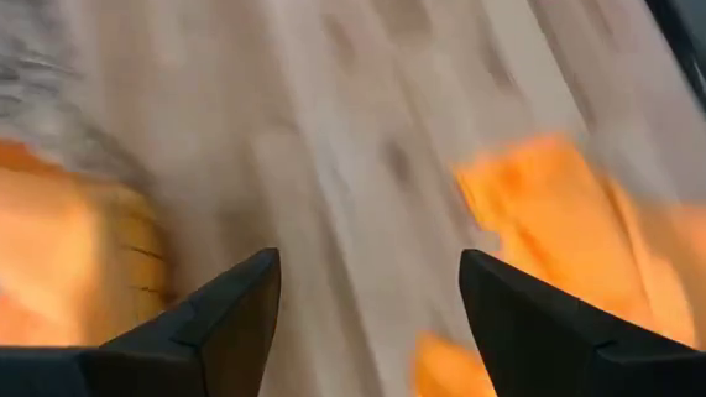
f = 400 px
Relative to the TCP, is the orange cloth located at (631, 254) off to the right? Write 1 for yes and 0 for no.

1

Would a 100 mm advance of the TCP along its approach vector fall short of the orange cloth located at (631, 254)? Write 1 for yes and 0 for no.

1

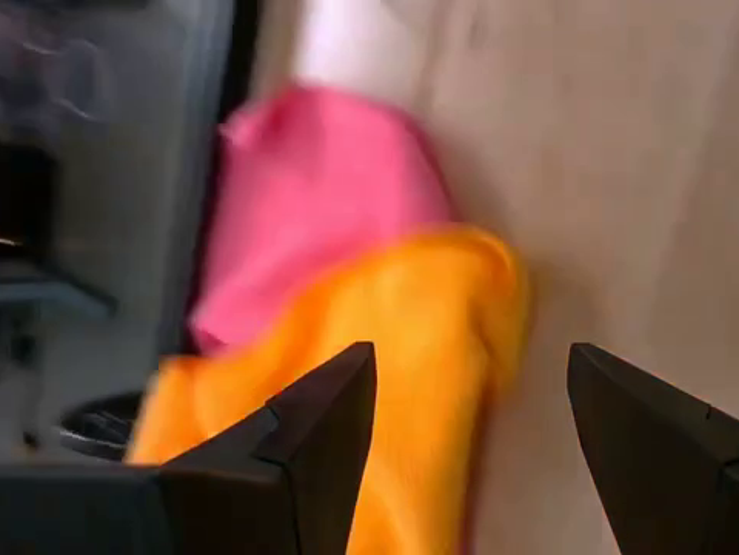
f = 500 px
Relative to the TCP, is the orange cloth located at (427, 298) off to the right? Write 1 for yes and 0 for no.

0

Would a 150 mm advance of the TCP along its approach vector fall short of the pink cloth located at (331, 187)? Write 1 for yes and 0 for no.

0

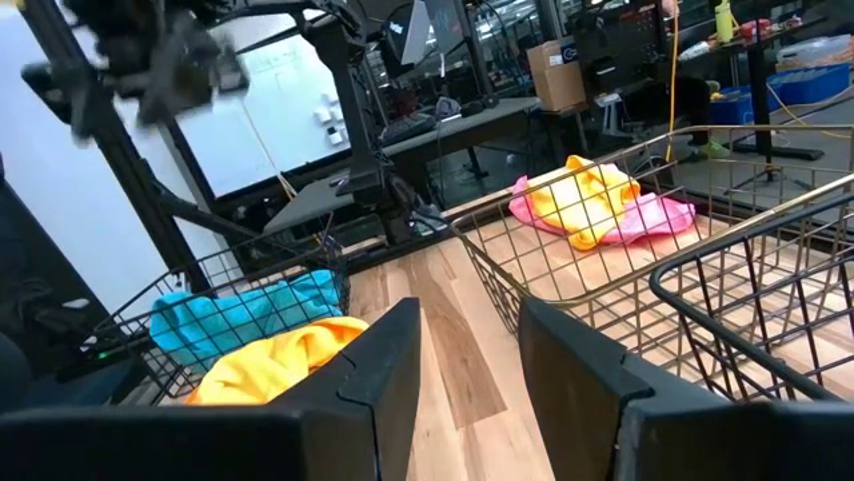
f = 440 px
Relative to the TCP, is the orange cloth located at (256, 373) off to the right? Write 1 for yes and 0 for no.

0

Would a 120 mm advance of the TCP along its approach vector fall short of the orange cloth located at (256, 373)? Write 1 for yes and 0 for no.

1

